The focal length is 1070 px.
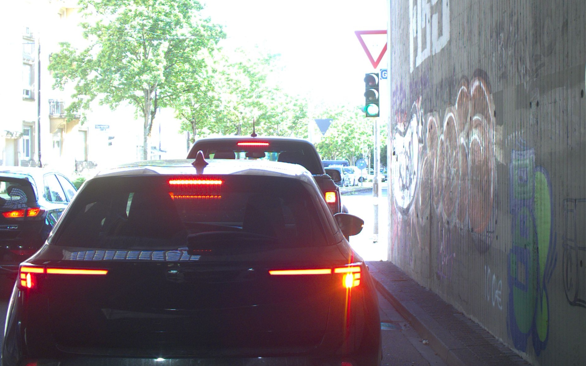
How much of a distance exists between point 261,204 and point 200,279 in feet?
2.02

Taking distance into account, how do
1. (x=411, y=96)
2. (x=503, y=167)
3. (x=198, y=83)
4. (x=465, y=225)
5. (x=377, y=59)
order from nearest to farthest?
(x=503, y=167) → (x=465, y=225) → (x=411, y=96) → (x=377, y=59) → (x=198, y=83)

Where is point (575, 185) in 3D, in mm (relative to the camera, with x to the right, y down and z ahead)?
(1750, 17, 6619)

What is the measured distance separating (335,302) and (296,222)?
0.44 metres

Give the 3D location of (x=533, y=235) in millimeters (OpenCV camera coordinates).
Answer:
(1722, 377, 7665)

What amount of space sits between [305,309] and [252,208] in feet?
2.01

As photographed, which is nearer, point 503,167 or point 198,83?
point 503,167

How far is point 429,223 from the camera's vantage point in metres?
12.7

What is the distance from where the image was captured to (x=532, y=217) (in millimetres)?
7680

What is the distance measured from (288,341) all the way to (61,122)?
193 feet

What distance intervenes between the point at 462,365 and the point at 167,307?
12.9 feet

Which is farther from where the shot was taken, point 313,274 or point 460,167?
point 460,167

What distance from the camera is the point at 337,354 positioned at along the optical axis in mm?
4567

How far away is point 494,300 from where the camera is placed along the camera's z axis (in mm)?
8997

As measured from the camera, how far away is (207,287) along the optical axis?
14.9ft

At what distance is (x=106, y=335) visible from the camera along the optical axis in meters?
4.67

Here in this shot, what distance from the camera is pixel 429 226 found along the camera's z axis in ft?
41.6

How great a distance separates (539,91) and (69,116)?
56.3 metres

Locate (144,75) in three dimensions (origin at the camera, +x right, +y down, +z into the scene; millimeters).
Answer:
(-7529, -5426, 54261)

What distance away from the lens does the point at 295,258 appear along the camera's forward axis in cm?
469

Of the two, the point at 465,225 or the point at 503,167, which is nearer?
the point at 503,167

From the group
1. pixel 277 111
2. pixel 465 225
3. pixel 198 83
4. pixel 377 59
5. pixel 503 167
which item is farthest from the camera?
pixel 277 111

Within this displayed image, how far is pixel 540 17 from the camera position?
7437mm
